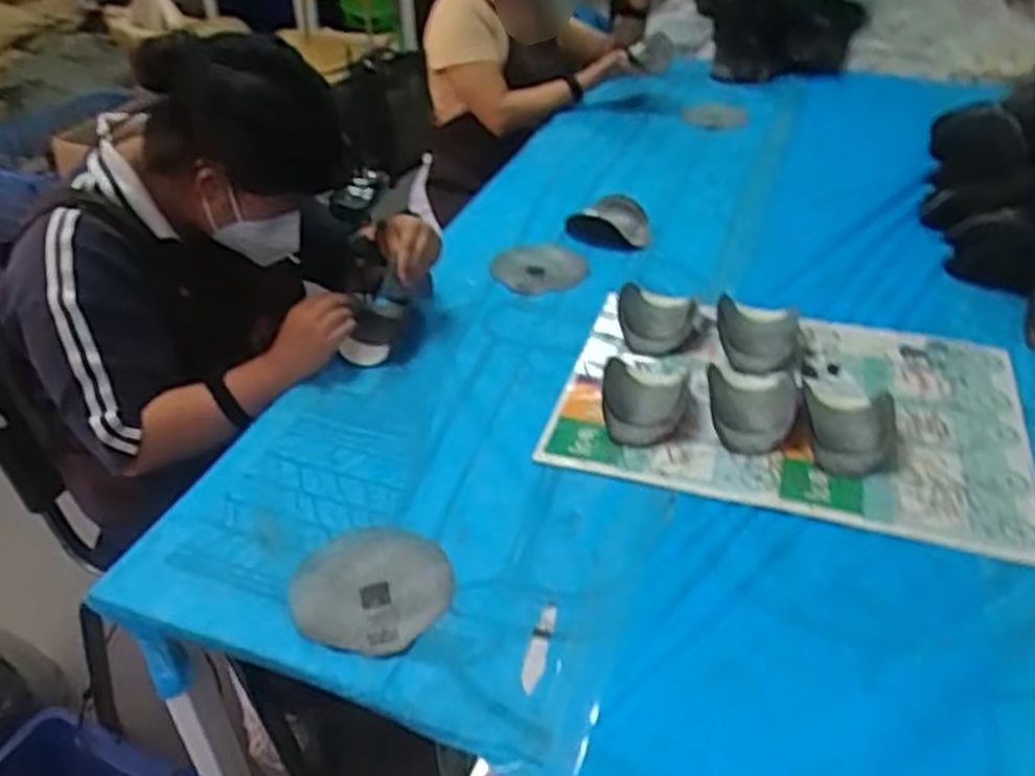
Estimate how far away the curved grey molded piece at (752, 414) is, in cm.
98.8
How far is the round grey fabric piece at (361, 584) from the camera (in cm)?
79.6
